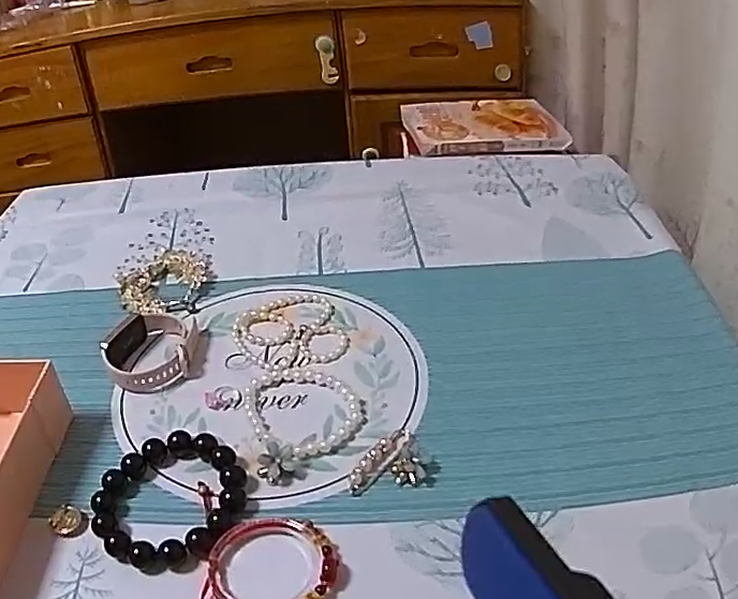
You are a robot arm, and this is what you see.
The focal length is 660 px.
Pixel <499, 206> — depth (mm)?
About 586 mm.
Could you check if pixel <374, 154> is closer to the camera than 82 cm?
Nope.
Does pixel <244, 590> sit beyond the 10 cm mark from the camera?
Yep.
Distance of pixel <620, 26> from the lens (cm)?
About 78.7 cm.
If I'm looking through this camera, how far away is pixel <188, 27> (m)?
About 1.088 m.
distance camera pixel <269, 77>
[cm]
About 114.7 cm.
